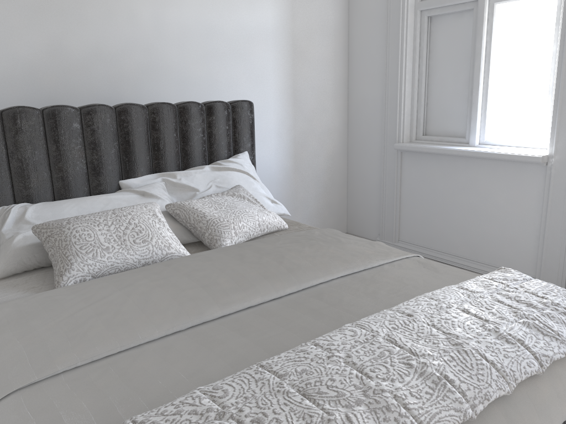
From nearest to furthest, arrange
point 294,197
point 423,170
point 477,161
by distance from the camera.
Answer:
point 477,161 < point 423,170 < point 294,197

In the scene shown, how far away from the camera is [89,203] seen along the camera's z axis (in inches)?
87.9

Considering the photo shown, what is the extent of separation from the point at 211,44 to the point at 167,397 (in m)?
2.64

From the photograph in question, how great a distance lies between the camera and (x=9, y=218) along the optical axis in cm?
210

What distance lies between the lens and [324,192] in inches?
160

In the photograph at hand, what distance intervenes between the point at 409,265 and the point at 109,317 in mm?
1100

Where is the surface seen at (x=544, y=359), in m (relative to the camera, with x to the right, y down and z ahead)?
(0.63, 0.36, 1.18)

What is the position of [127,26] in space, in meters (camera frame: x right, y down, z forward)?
(-0.92, -1.09, 2.90)

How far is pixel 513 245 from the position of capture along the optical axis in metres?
3.09

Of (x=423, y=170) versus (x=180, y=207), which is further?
(x=423, y=170)

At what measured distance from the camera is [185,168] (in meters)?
2.73

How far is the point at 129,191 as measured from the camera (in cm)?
239

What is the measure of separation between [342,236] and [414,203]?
1628 millimetres

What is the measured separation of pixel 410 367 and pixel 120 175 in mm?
1907

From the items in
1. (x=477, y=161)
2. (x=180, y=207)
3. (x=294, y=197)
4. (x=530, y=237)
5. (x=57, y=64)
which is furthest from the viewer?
(x=294, y=197)

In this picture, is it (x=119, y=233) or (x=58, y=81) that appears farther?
(x=58, y=81)

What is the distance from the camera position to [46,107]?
7.48ft

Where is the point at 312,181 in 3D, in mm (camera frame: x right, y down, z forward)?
(235, -234, 3965)

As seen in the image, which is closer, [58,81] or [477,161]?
[58,81]

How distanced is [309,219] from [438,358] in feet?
9.59

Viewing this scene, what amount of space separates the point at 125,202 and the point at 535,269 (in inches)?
95.3

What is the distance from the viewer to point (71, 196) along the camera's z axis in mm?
2376

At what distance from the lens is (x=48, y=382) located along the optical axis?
116 cm
